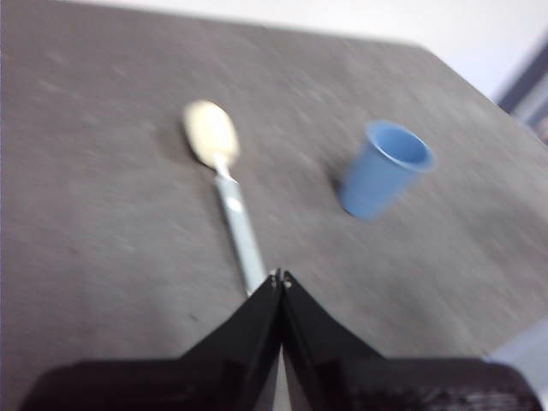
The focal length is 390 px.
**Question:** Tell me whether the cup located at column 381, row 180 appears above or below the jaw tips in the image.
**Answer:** In the image, the cup located at column 381, row 180 is above the jaw tips.

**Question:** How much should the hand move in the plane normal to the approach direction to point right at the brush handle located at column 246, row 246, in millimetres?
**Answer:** In the tool frame, pointing the fingers straight at the brush handle located at column 246, row 246 calls for a shift of 36 mm to the left and 106 mm down.

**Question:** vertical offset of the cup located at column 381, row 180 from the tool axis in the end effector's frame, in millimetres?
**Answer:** In the gripper's frame, the vertical correction needed to align with the cup located at column 381, row 180 is 61 mm down.

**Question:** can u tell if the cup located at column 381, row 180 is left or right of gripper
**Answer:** Right, judging by the image.

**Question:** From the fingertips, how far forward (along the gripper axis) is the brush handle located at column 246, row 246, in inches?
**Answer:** Close to 9.9 in.

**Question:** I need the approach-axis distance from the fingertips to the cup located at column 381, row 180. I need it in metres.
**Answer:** 0.334 m ahead.

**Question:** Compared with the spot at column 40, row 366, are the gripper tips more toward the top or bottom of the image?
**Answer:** The gripper tips are closer to the top edge than the spot at column 40, row 366.

